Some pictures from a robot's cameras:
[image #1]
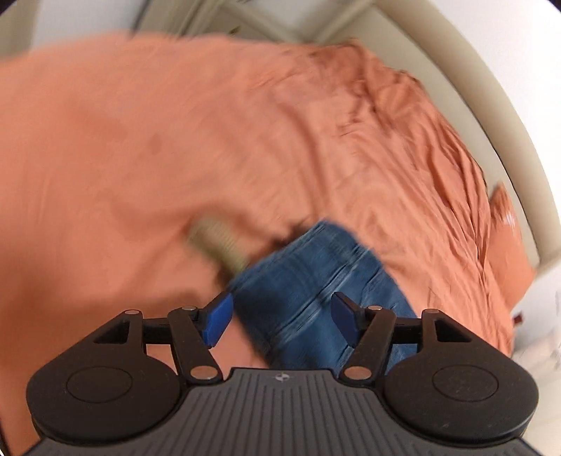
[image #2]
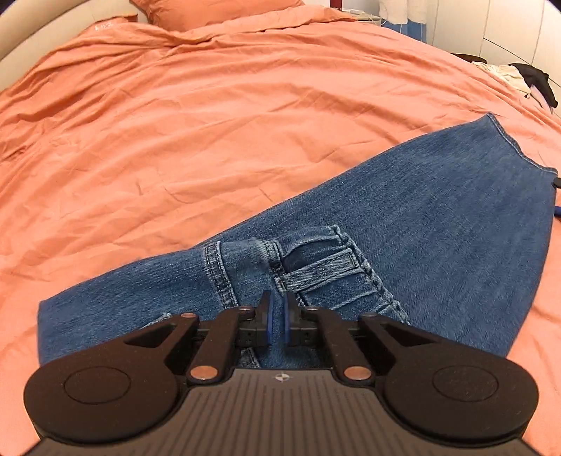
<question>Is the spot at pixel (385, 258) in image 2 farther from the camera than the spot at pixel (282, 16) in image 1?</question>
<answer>no</answer>
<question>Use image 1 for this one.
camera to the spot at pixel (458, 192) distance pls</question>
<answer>roughly 79.4 cm</answer>
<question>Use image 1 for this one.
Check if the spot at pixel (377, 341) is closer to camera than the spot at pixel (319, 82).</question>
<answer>yes</answer>
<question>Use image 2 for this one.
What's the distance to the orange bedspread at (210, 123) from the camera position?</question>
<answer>roughly 29.7 cm</answer>
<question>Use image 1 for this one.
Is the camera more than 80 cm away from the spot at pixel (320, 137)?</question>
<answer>no</answer>
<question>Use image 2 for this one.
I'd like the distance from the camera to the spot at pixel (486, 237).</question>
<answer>roughly 18.8 cm</answer>
